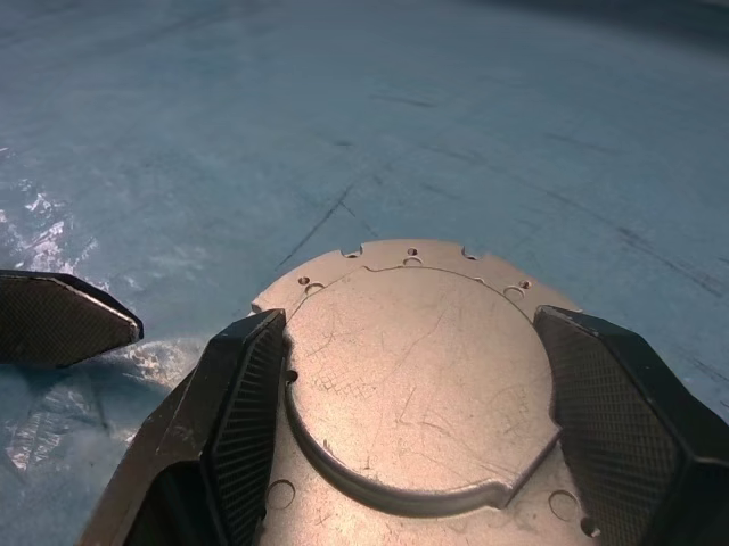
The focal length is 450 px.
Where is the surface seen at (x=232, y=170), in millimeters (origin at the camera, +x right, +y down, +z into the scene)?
(-69, -58, 243)

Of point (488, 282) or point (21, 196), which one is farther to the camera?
point (21, 196)

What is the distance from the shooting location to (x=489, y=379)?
9.3cm

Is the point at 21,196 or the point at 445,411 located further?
the point at 21,196

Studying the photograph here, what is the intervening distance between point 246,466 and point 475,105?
271 millimetres

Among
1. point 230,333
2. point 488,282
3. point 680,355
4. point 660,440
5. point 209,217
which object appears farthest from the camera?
point 209,217

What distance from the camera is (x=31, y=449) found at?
0.448 ft

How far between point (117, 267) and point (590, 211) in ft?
0.704

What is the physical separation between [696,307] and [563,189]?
8.1 cm

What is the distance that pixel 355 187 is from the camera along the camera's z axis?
0.228 m

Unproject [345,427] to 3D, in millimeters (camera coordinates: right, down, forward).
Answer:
(-3, 29, 87)

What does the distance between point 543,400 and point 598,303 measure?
0.326 ft

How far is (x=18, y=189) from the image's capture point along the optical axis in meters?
0.235

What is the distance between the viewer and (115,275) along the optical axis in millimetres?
189

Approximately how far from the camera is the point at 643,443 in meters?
0.066

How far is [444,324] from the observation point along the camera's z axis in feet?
0.338

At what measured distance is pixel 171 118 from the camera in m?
0.288

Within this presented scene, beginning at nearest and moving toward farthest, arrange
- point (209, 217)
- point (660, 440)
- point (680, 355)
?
1. point (660, 440)
2. point (680, 355)
3. point (209, 217)

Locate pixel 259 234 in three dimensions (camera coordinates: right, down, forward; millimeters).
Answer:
(-46, -19, 205)

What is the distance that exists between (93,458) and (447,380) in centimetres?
11.1

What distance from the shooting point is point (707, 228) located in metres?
0.200

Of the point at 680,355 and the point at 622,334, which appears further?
the point at 680,355

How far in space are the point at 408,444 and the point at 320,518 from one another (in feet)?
0.066
